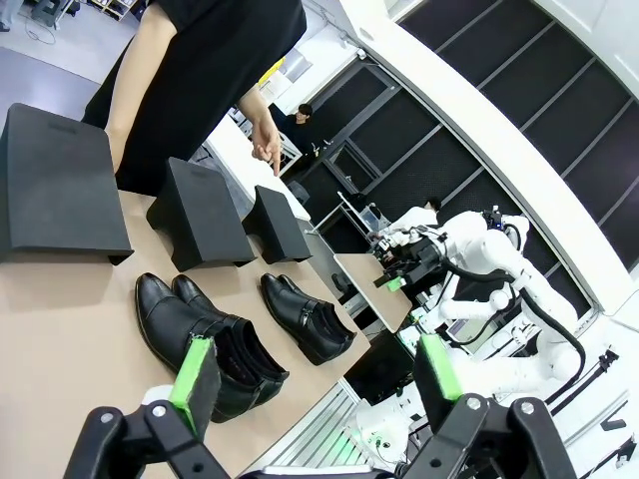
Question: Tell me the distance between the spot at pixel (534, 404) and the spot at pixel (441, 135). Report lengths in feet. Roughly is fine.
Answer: The distance from the spot at pixel (534, 404) to the spot at pixel (441, 135) is 16 feet.

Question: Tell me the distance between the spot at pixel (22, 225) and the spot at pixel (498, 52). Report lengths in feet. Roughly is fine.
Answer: The distance from the spot at pixel (22, 225) to the spot at pixel (498, 52) is 16 feet.

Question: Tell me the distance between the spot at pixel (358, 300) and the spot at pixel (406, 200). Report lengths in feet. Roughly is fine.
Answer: The distance from the spot at pixel (358, 300) to the spot at pixel (406, 200) is 9 feet.

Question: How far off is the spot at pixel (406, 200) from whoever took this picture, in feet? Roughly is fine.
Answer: In this image, the depth of the spot at pixel (406, 200) is roughly 15 feet.

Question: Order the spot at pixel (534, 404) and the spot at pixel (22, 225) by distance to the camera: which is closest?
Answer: In this photo, of the spot at pixel (534, 404) and the spot at pixel (22, 225), the one closer to the camera is the spot at pixel (534, 404).

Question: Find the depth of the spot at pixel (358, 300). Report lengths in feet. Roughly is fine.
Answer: Judging by eye, the spot at pixel (358, 300) is 7 feet from the camera.

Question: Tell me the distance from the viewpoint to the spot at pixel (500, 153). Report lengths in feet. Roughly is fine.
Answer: From where the picture was taken, the spot at pixel (500, 153) is about 13 feet away.

